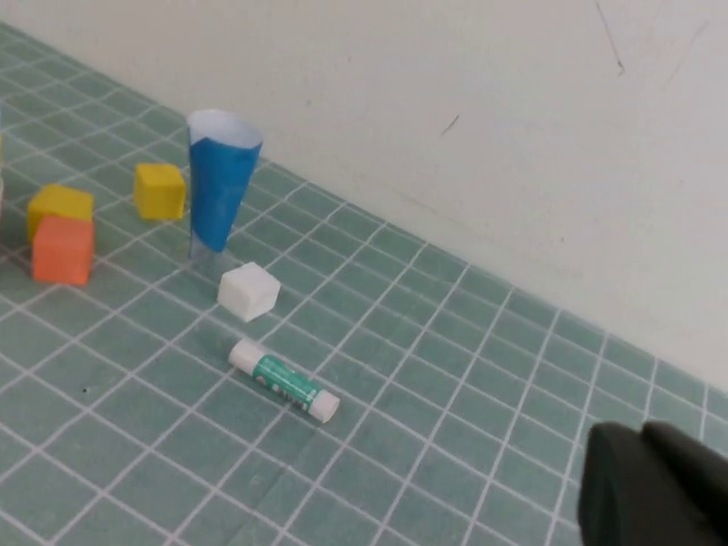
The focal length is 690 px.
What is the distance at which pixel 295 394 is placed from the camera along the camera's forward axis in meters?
0.46

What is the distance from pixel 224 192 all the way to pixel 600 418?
337 millimetres

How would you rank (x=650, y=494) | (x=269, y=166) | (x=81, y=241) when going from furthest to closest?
1. (x=269, y=166)
2. (x=81, y=241)
3. (x=650, y=494)

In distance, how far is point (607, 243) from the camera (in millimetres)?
589

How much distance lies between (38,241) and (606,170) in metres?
0.44

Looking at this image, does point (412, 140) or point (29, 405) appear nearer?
point (29, 405)

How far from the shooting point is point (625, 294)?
60.3cm

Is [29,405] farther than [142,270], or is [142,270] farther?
[142,270]

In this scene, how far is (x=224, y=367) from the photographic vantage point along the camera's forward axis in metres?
0.47

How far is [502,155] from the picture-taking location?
0.60 meters

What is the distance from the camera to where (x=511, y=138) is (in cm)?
58.9

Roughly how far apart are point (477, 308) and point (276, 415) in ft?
0.74

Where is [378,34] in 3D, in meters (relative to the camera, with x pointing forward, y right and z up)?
(0.608, 0.020, 0.219)

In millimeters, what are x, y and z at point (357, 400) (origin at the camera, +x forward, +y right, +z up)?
(480, 2, -82)

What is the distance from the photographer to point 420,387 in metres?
0.51

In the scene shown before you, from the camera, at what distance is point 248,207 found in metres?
0.62

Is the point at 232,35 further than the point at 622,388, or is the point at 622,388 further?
the point at 232,35

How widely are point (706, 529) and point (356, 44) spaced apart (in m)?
0.60

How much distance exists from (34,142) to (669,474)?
2.069 feet

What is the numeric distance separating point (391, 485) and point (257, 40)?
17.62 inches

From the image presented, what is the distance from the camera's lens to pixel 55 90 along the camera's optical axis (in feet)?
2.25

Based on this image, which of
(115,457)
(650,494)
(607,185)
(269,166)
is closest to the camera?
(650,494)

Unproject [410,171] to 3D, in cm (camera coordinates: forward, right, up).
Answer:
(64.9, 5.1, 10.6)
